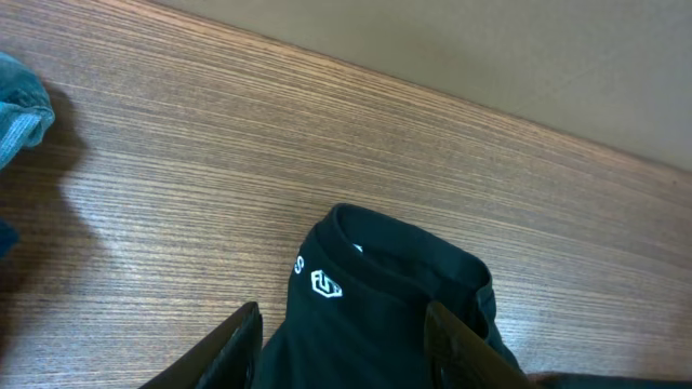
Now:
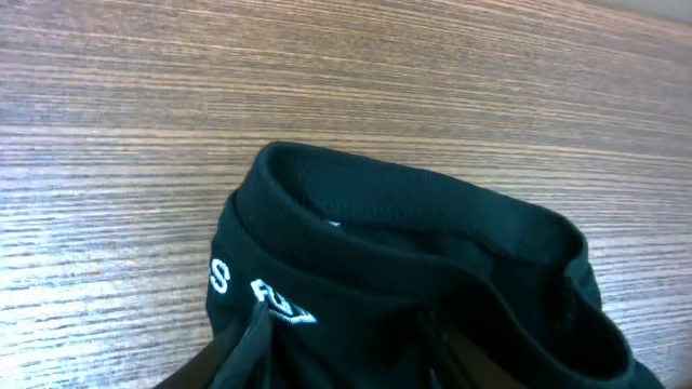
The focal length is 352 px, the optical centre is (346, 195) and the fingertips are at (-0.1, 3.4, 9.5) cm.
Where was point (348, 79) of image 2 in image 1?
[380, 163]
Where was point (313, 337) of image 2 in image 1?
[338, 305]
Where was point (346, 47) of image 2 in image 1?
[381, 142]
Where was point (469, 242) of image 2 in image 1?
[429, 268]
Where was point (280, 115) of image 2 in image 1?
[340, 179]
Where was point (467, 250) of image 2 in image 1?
[427, 272]
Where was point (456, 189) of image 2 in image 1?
[428, 239]
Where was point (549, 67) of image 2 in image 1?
[504, 169]
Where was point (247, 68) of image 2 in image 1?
[325, 149]
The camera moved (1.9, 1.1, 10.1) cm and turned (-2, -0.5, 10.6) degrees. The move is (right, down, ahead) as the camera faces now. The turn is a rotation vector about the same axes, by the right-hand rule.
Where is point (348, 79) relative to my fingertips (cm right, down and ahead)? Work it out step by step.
In image 1: (380, 163)
Lens distortion: small
With the camera's turn undone = (380, 163) rotated by (2, 0.5, -10.6) degrees = (376, 145)
Disparity in y = 145 - 79 = 66 px
Pixels from centre = 145 - 195 = -50 px
Depth = (focal length × move down - pixels from centre × move ahead) / disparity = (352 × 1.1 - (-50) × 10.1) / 66 = (387.2 - (-505)) / 66 = 892.2 / 66 = 13.5 cm
Right of the camera = (x - centre x) × depth / focal length = (348 - 346) × 13.5 / 352 = 0.1 cm
Down from the camera = (y - centre y) × depth / focal length = (79 - 195) × 13.5 / 352 = -4.4 cm
From the fingertips = (right, down, depth) - fingertips = (0.1, -4.4, 13.5) - (-0.1, 3.4, 9.5) = (0.2, -7.8, 4.0) cm
Between the fingers? no
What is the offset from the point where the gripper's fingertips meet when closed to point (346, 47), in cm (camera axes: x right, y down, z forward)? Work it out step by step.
In image 1: (381, 142)
Lens distortion: small
With the camera's turn undone = (381, 142) rotated by (2, 0.5, -10.6) degrees = (373, 124)
Disparity in y = 124 - 47 = 77 px
Pixels from centre = 124 - 195 = -71 px
Depth = (focal length × move down - pixels from centre × move ahead) / disparity = (352 × 1.1 - (-71) × 10.1) / 77 = (387.2 - (-717.1)) / 77 = 1104.3 / 77 = 14.3 cm
Right of the camera = (x - centre x) × depth / focal length = (346 - 346) × 14.3 / 352 = 0.0 cm
Down from the camera = (y - centre y) × depth / focal length = (47 - 195) × 14.3 / 352 = -6.0 cm
From the fingertips = (right, down, depth) - fingertips = (0.0, -6.0, 14.3) - (-0.1, 3.4, 9.5) = (0.1, -9.4, 4.8) cm
Between the fingers? no
